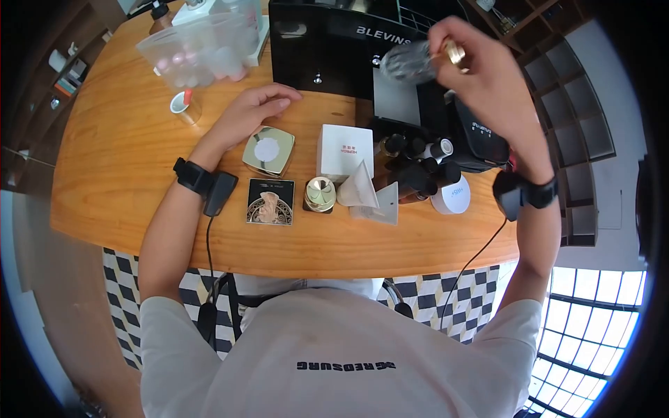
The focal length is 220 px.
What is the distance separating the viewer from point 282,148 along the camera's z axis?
29.0cm

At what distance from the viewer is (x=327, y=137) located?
0.905 feet

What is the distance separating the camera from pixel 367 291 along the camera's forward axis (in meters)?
0.502

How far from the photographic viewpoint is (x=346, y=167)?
0.276 metres

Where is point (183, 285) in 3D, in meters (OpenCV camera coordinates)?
(-0.804, 0.433, 0.962)

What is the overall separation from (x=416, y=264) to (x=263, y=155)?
1.040ft

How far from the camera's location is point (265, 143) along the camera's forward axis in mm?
286

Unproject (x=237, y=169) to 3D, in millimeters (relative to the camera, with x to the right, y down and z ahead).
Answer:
(-141, -64, 321)

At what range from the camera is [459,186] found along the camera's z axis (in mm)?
342

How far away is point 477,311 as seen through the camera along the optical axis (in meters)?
1.252

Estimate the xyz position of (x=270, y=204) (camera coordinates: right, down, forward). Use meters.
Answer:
(-0.080, -0.007, 0.306)

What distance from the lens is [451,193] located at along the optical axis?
13.22 inches

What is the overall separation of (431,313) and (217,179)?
56.25 inches

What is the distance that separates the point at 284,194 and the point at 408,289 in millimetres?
1130

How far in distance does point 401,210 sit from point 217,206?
0.301 metres

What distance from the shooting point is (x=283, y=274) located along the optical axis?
0.325 metres
